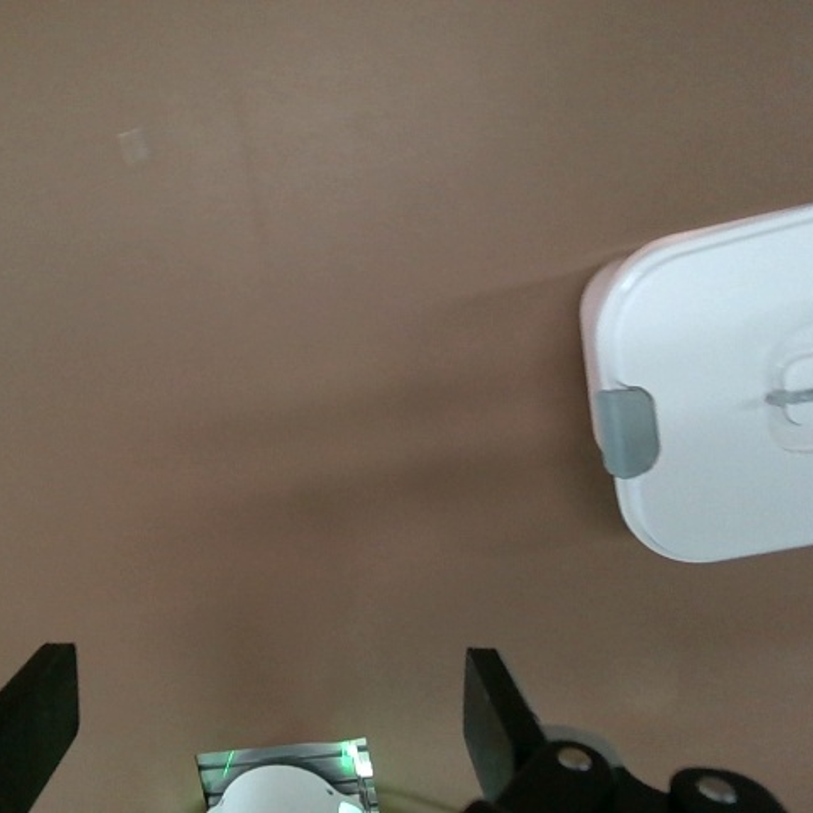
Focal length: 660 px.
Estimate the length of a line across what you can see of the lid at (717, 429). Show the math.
Actual size ≈ 24.4 cm
Edge pixels: (717, 227), (717, 559)
Size in pixels = 559 − 227 = 332 px
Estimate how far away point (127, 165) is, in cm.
57.9
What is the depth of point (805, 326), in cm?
43.5
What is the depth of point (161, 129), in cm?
56.9
